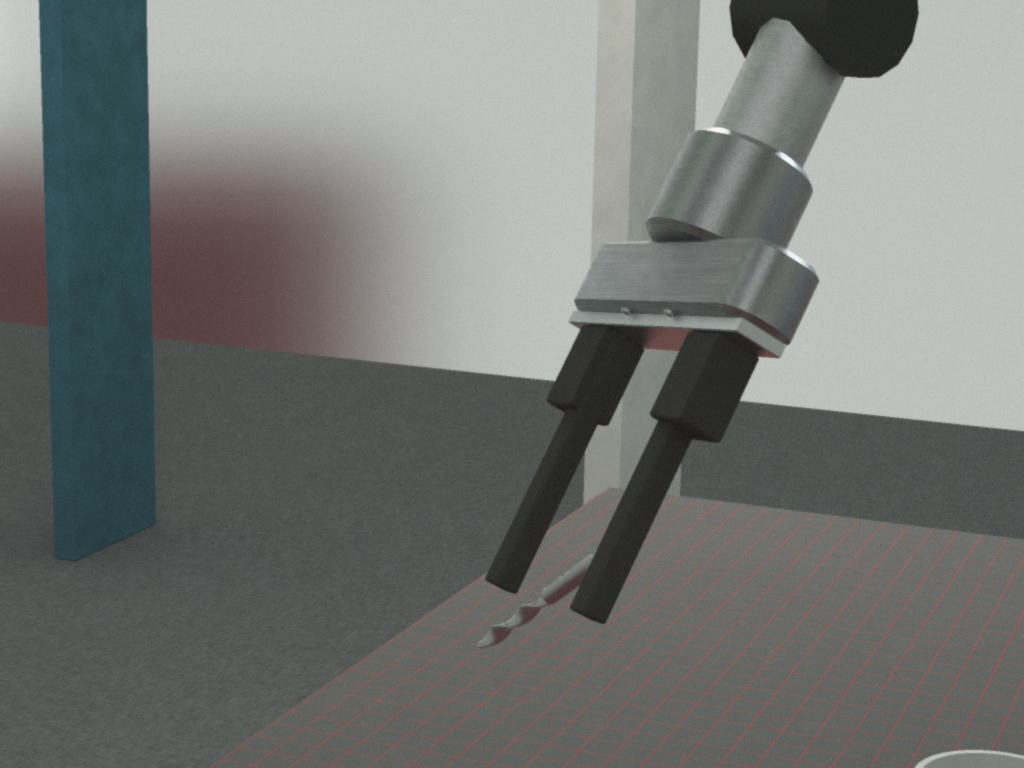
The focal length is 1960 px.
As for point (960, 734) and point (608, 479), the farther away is point (608, 479).
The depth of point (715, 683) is 1116 mm.
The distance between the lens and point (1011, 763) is 820 mm.
